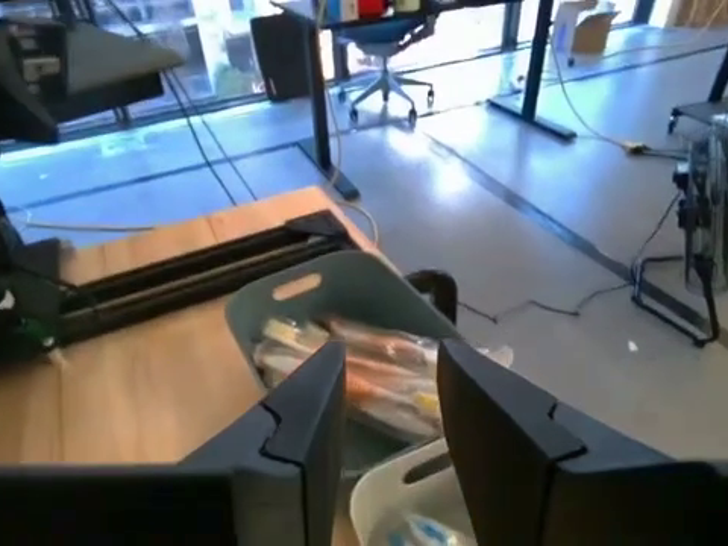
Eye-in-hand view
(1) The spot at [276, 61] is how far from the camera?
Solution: 3.26m
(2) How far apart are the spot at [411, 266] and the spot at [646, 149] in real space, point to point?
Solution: 1.65m
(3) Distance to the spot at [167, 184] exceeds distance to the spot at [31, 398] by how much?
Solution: 2.16m
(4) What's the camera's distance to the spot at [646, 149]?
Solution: 2.68m
